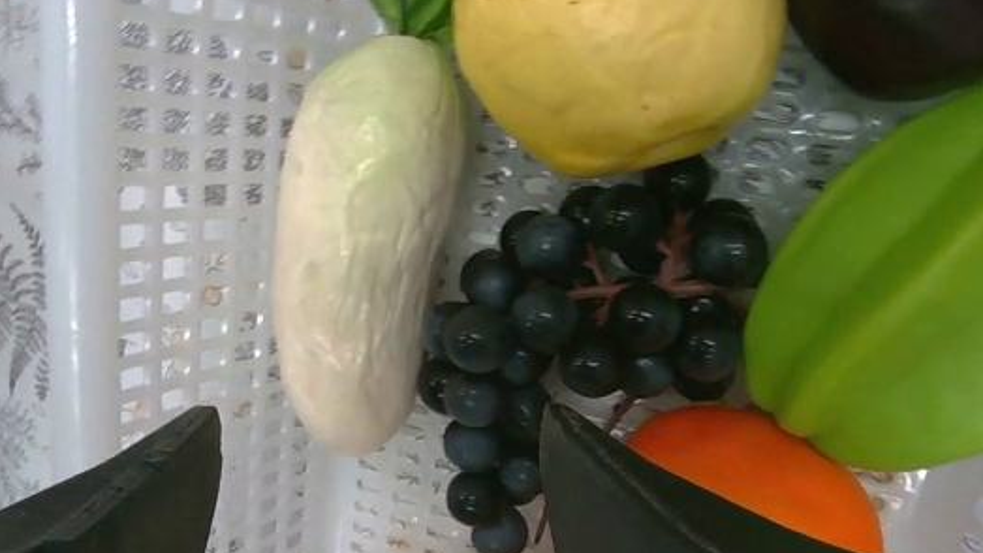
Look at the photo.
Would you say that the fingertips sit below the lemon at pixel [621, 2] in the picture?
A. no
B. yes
B. yes
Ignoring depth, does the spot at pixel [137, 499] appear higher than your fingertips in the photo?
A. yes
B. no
B. no
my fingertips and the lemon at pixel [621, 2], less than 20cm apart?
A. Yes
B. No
A. Yes
